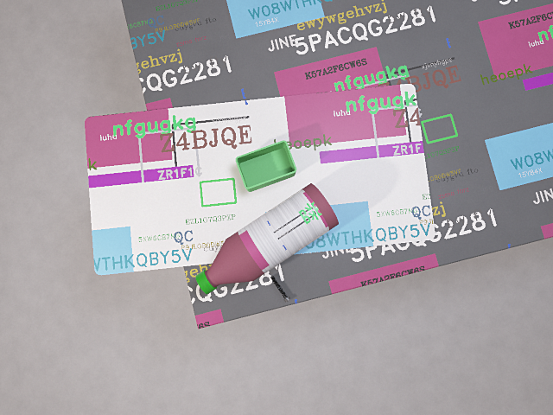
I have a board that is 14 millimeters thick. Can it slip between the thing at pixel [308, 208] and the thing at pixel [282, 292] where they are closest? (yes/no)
yes
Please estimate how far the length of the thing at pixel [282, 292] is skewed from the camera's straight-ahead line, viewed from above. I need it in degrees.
35
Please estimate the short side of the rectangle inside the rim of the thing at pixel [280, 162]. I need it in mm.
43
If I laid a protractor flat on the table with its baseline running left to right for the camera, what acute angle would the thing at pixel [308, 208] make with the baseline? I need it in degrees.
33
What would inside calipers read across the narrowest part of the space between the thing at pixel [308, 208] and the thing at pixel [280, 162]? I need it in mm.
24
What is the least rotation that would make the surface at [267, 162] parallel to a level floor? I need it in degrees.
0
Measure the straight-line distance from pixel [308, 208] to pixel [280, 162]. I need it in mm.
102
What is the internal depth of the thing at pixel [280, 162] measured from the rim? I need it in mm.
33
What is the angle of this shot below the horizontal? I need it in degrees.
86
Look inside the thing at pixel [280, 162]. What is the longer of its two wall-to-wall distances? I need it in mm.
70
